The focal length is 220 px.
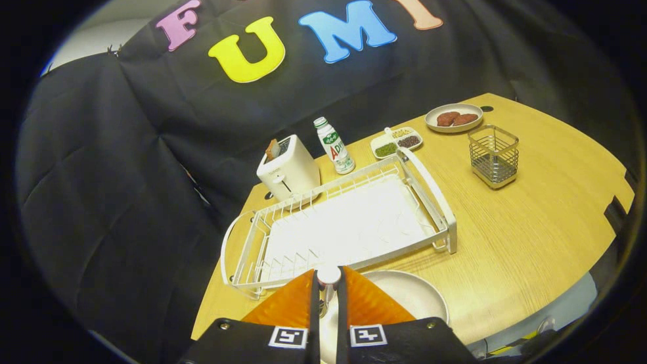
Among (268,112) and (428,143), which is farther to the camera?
(268,112)

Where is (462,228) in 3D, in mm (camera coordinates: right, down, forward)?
(220, 84, 284)

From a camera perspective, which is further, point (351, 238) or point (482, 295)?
point (351, 238)

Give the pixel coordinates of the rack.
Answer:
(339,223)

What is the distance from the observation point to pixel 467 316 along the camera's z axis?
16.0 centimetres

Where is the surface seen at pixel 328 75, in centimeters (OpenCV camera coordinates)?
(1.7, -49.0, 76.3)

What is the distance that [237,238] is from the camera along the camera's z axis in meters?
0.633

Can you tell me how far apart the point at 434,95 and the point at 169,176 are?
128.0 centimetres

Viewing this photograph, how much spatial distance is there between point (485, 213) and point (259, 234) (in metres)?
0.560

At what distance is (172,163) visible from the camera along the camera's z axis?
2.788ft

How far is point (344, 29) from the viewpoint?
2.141ft

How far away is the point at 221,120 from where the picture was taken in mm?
833

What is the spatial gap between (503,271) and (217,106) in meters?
1.058

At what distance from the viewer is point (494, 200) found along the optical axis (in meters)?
0.284

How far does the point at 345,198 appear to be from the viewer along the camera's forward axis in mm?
528

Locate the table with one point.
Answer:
(523, 243)

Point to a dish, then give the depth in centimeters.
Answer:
[454,117], 55.9 centimeters

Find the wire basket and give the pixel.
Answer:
(494,156)

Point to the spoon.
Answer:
(329,277)

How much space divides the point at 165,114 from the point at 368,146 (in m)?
0.954

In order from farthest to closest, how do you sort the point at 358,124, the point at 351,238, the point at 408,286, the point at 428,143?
the point at 358,124, the point at 428,143, the point at 351,238, the point at 408,286

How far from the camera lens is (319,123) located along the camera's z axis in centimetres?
56.5

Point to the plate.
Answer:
(414,294)
